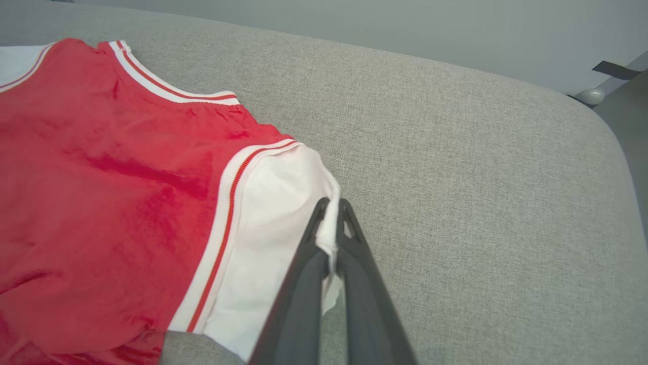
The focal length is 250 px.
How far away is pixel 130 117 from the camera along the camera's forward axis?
20.7 centimetres

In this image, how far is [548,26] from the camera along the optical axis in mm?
338

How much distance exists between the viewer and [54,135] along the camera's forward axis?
0.201m

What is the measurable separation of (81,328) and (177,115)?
16.5cm

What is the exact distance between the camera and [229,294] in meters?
0.157

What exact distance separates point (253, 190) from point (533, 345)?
222 mm

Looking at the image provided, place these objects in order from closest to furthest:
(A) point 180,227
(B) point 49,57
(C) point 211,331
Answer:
(C) point 211,331 → (A) point 180,227 → (B) point 49,57

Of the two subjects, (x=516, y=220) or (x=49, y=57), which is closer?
(x=516, y=220)

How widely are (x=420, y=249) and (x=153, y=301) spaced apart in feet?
0.612

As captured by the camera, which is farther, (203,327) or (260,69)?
(260,69)

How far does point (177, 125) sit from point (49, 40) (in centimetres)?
21.1

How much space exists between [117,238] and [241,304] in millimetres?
104

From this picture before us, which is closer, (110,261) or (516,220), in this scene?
(110,261)

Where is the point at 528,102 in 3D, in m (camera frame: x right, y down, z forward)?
(0.212, -0.081, 0.247)

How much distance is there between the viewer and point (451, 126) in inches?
8.85

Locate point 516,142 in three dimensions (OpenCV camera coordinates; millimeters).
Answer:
(177, -35, 222)

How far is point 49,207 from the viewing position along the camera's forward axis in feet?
0.589

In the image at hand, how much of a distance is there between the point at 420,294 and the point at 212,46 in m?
0.297

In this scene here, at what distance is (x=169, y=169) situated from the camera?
7.34 inches

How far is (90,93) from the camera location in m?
0.215

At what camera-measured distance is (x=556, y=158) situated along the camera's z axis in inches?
8.64

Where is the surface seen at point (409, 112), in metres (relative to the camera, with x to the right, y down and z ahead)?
(0.080, -0.064, 0.229)

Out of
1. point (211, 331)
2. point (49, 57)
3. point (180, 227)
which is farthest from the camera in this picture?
point (49, 57)
